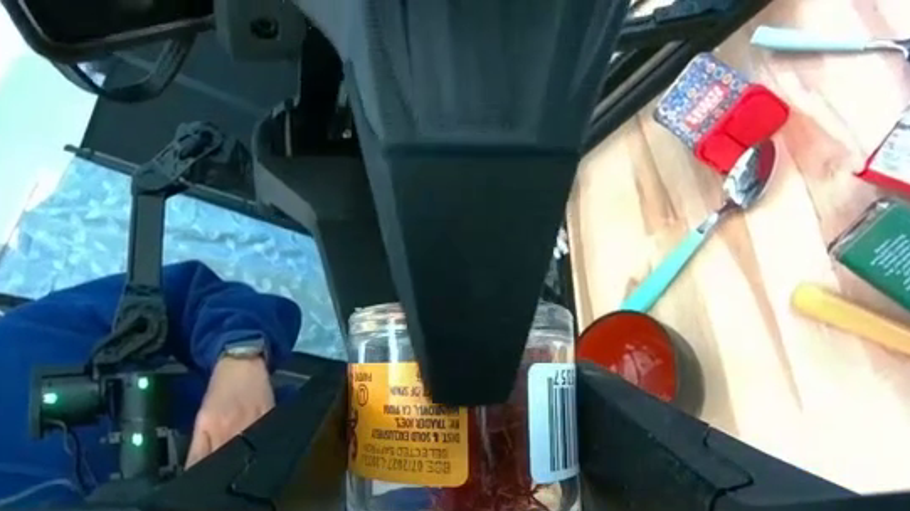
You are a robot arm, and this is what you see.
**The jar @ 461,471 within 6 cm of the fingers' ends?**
Yes

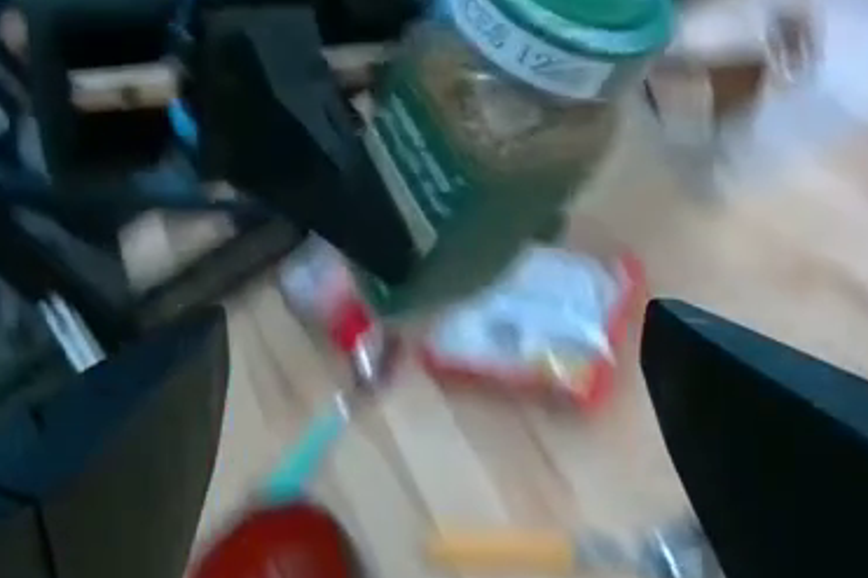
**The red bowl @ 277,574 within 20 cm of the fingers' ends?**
No

